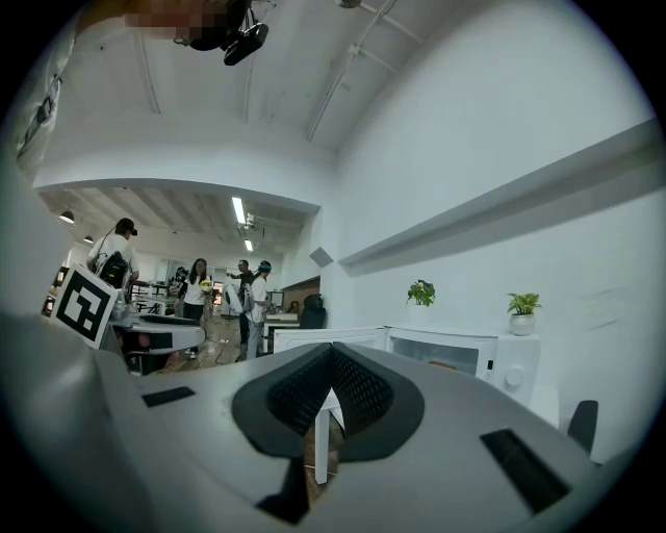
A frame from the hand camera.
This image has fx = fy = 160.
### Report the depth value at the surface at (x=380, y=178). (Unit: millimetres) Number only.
1069

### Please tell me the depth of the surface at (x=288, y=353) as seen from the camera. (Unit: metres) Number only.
0.091

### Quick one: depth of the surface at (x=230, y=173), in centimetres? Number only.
138.1

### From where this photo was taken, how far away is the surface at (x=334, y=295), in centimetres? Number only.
152.6

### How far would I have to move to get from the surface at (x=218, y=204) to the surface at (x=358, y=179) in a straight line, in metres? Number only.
3.877

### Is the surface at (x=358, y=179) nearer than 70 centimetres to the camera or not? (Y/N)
N

